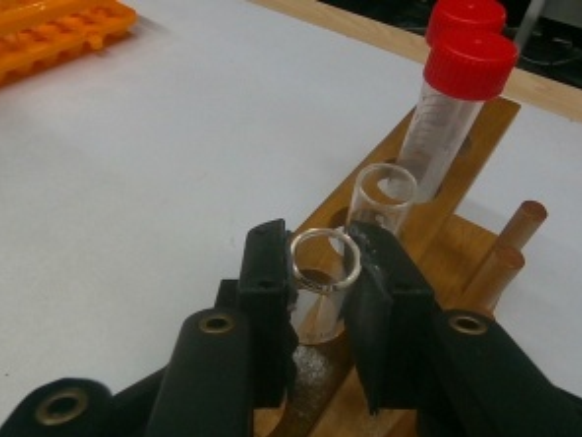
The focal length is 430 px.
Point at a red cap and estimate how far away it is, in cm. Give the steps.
Pixel: (472, 56)
Opposite edges: (435, 45), (504, 80)
Span in the image = sqrt((504 - 435)**2 + (80 - 45)**2) = 77 px
True span ~ 1.9 cm
Depth = focal length * true span / span in the image = 430 * 1.9 / 77 = 10.6 cm
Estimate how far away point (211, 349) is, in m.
0.066
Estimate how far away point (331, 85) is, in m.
0.342
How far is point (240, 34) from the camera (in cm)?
39.5
